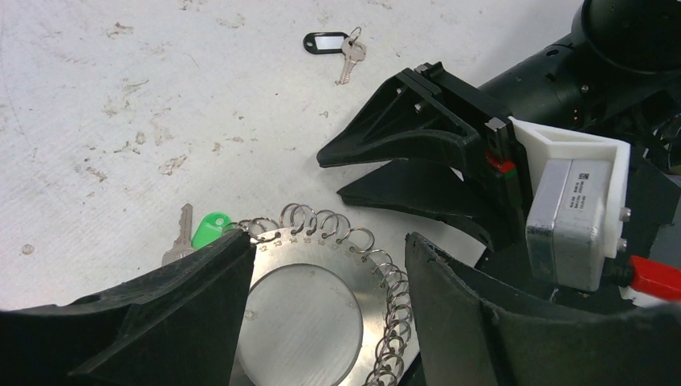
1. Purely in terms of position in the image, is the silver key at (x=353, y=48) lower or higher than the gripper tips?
The silver key at (x=353, y=48) is higher in the image.
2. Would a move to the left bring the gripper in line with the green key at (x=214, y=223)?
yes
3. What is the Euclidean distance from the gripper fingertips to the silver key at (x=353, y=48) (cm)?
24.7 centimeters, roughly.
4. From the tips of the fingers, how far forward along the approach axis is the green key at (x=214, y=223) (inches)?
Still 2.4 inches.
